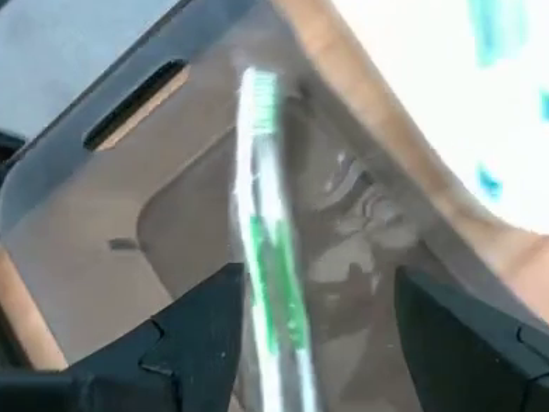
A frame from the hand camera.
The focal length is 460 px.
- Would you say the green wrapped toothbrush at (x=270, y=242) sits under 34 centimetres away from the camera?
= Yes
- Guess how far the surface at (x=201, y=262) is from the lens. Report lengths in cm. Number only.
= 24.1
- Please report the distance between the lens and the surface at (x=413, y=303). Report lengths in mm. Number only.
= 93
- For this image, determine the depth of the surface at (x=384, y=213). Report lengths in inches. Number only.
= 8.6
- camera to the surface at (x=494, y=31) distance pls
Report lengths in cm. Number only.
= 21.1
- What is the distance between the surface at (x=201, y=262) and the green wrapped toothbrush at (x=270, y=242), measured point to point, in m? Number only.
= 0.056
